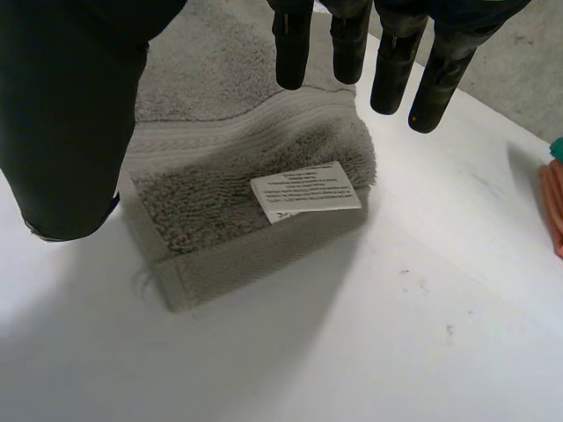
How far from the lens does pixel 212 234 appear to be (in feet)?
0.489

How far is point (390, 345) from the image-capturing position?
0.146 metres

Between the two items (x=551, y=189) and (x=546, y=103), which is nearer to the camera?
(x=551, y=189)

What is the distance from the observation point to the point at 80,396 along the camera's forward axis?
0.305ft

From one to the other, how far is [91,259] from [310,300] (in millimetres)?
86

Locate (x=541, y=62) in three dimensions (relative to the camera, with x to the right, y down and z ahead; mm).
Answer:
(435, -240, 567)

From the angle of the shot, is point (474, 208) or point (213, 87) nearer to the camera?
point (213, 87)

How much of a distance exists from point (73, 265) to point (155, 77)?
0.142 meters

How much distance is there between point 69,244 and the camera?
0.122 meters

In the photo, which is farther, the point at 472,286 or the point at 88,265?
the point at 472,286

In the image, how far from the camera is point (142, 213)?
144mm

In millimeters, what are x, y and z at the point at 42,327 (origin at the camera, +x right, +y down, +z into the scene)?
(-69, 35, 101)

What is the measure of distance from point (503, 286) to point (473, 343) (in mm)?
68

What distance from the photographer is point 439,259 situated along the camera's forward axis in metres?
0.206

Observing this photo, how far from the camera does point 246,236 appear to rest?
0.155 metres

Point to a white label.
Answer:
(305,192)

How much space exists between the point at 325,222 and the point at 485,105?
601 millimetres

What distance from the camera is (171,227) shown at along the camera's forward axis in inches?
5.69
